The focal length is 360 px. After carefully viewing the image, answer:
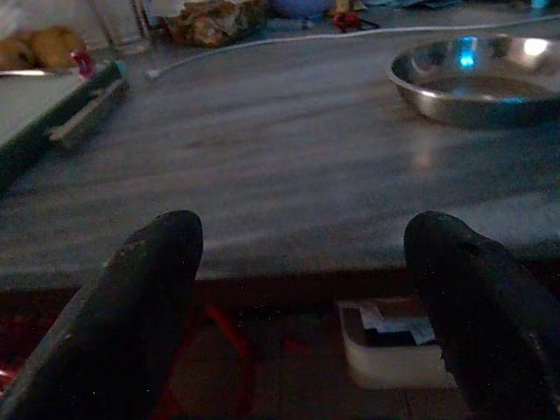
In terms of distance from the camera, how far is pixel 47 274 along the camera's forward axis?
0.167 m

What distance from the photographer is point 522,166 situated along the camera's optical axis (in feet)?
0.585

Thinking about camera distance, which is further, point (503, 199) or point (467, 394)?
point (503, 199)

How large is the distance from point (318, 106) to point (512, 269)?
22.6 centimetres

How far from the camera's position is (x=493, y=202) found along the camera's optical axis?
6.34 inches

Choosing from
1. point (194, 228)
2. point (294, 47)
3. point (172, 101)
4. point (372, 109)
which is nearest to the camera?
point (194, 228)

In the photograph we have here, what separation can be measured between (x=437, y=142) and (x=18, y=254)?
9.32 inches

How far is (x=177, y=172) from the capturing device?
0.224 m

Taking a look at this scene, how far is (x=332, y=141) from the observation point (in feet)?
0.742

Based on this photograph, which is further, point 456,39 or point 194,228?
point 456,39

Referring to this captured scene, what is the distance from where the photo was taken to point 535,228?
0.478 ft

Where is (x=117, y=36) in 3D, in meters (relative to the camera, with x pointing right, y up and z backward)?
(-0.239, 0.256, -0.514)

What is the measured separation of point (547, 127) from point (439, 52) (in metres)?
0.106

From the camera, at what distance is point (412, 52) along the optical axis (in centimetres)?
26.7

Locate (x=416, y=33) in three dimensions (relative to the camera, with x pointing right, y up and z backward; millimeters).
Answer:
(151, 198, -391)

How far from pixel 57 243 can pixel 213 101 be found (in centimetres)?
18.2

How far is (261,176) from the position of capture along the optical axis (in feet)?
0.674

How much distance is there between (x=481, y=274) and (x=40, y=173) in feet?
0.907

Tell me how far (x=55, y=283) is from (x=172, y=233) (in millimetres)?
117

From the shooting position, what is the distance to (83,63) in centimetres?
36.0

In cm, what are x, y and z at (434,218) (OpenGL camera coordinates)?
(4.0, -0.2, -9.3)

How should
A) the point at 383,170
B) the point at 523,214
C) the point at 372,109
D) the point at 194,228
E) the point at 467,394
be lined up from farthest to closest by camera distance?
the point at 372,109
the point at 383,170
the point at 523,214
the point at 194,228
the point at 467,394

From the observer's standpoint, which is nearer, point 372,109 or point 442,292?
point 442,292
